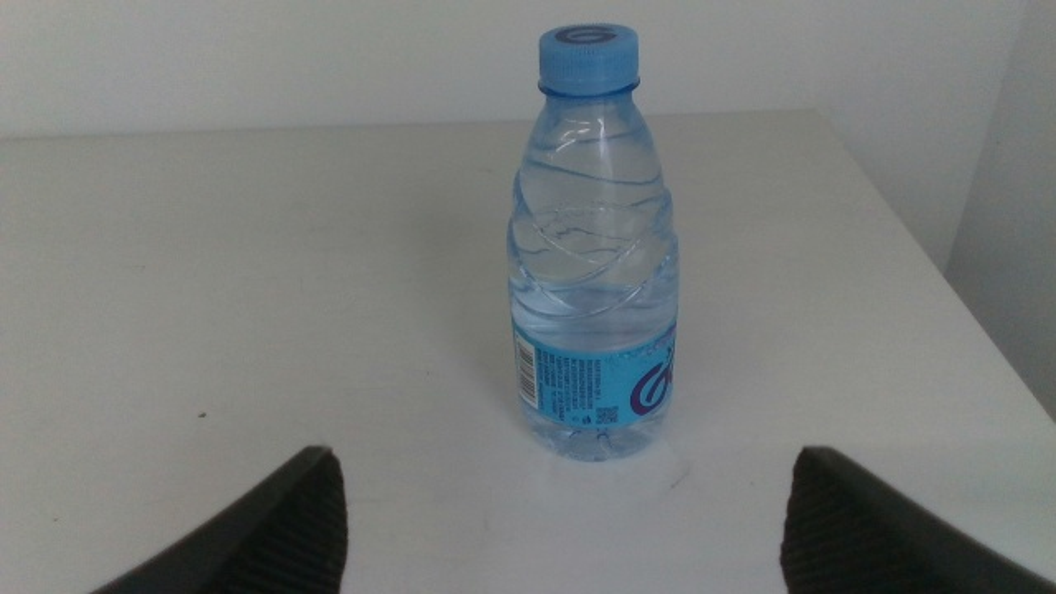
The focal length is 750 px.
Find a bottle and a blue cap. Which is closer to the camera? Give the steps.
Bottle: pixel (591, 241), depth ~ 24.9 cm
Blue cap: pixel (588, 51), depth ~ 22.2 cm
Compare the depths: 22.2 < 24.9
Closer: blue cap
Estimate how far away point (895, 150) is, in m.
0.624
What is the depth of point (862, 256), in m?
0.422
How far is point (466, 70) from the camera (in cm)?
58.9
